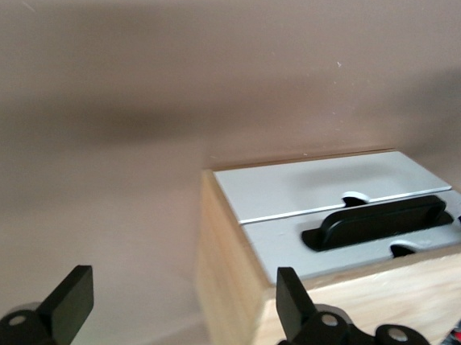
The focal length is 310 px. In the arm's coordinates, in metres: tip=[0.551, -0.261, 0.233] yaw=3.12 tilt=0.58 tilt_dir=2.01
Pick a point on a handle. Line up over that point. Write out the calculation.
Handle: pixel (376, 223)
Where the gripper would land: (136, 96)
Gap right in the image ≈ 0.227 m
Gap up in the image ≈ -0.112 m
Image right, in the arm's axes = (cos(yaw), sin(yaw)) = (cos(3.12), sin(3.12)) = (-1.000, 0.022)
Image up, in the arm's axes = (-sin(yaw), cos(yaw)) = (-0.022, -1.000)
Move = gap right * image right + gap up * image up = 0.227 * (-1.000, 0.022) + (-0.112) * (-0.022, -1.000) = (-0.225, 0.117) m
New position = tip + move = (0.551, -0.261) + (-0.225, 0.117) = (0.326, -0.144) m
Length of the move = sqrt((-0.225)^2 + 0.117^2) = 0.254 m
Lined up before the move (within 0.02 m)? 0.254 >= 0.02, so no
